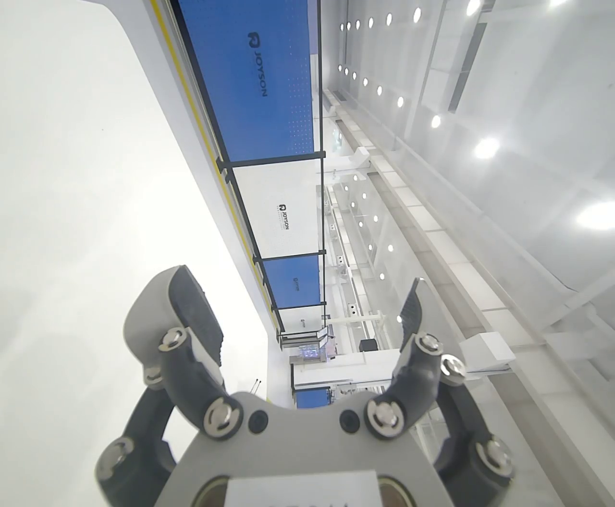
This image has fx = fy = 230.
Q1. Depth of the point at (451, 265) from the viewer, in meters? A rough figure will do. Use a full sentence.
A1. In this image, the depth of the point at (451, 265) is roughly 3.69 meters.

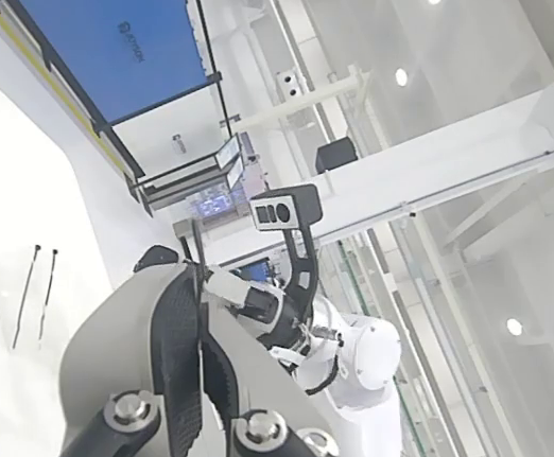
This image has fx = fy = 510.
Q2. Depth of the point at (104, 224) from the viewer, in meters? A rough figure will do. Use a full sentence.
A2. In this image, the depth of the point at (104, 224) is roughly 2.73 meters.

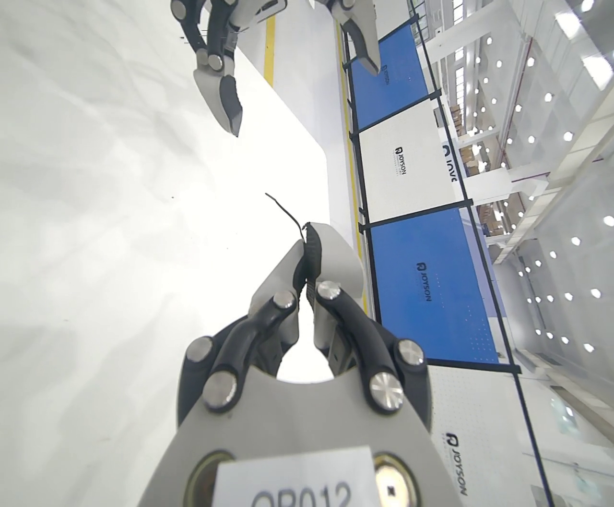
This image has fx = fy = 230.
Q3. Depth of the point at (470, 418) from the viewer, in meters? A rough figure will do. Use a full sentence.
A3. In this image, the depth of the point at (470, 418) is roughly 1.57 meters.

